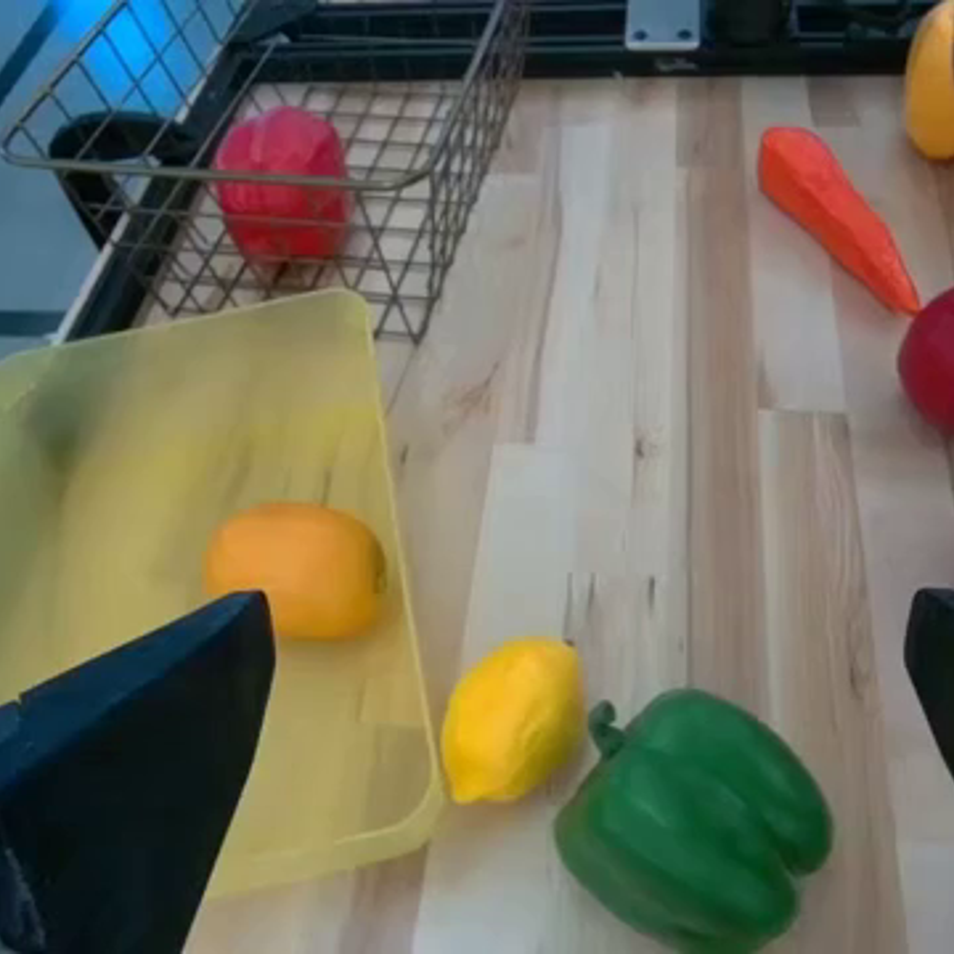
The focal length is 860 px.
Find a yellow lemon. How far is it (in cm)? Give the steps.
Pixel: (512, 716)
Endpoints: (512, 642), (512, 798)
Size in the image = 798 − 642 = 156 px
Actual size ≈ 5.7 cm
Depth = focal length × actual size / size in the image = 860 × 5.7 / 156 = 31.4 cm
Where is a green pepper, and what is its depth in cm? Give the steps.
Pixel: (695, 825)
Endpoints: (594, 769), (798, 876)
Size in the image = √((798 − 594)² + (876 − 769)²) = 230 px
Actual size ≈ 7.2 cm
Depth = focal length × actual size / size in the image = 860 × 7.2 / 230 = 26.9 cm
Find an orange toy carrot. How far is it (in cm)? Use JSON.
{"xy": [801, 176], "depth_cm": 48.7}
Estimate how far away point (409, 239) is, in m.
0.530
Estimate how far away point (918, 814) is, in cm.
32.3
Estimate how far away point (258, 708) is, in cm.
10.3
